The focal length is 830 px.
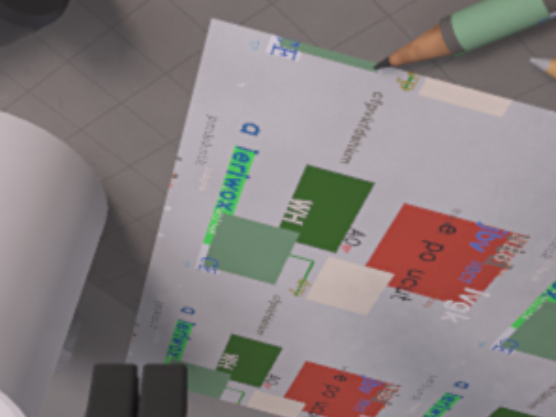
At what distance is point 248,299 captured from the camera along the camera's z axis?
305mm

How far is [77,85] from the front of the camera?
228 mm

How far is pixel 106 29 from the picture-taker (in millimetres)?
210

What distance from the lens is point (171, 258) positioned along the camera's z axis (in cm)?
29.1
